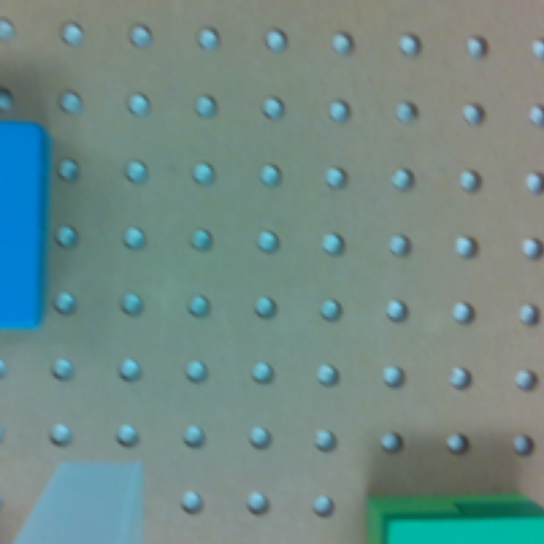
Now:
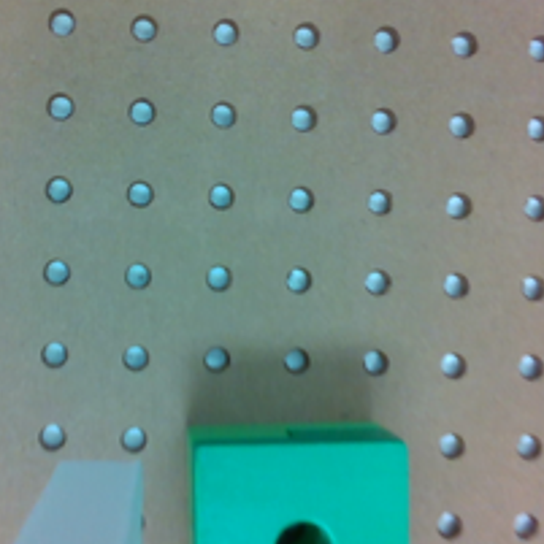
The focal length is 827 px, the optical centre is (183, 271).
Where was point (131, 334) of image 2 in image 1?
[321, 422]
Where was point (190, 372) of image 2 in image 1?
[370, 452]
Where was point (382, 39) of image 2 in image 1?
[533, 180]
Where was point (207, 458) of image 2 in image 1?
[397, 530]
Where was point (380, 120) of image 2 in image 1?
[530, 248]
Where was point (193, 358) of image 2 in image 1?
[372, 441]
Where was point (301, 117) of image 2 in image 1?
[464, 246]
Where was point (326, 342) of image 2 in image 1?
[481, 429]
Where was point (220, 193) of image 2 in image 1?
[395, 308]
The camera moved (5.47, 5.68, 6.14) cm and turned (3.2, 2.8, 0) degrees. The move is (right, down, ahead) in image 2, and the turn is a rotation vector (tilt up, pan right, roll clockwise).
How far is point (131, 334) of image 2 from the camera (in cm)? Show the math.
Match in image 1: (321, 422)
Lens distortion: small
Corrected for the turn = (321, 422) rotated by (-3.2, -2.8, 0) degrees = (281, 469)
Disparity in x = 281 - 131 = 150 px
Pixels from centre = 281 - 183 = 98 px
Depth = (focal length × move right - pixels from centre × move ahead) / disparity = (827 × 5.47 - 98 × 6.14) / 150 = (4523.69 - 601.72) / 150 = 3921.97 / 150 = 26.1 cm
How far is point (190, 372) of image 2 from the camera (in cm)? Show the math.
Match in image 1: (370, 452)
Lens distortion: small
Corrected for the turn = (370, 452) rotated by (-3.2, -2.8, 0) degrees = (330, 499)
Disparity in x = 330 - 190 = 140 px
Pixels from centre = 330 - 183 = 147 px
Depth = (focal length × move right - pixels from centre × move ahead) / disparity = (827 × 5.47 - 147 × 6.14) / 140 = (4523.69 - 902.58) / 140 = 3621.11 / 140 = 25.9 cm
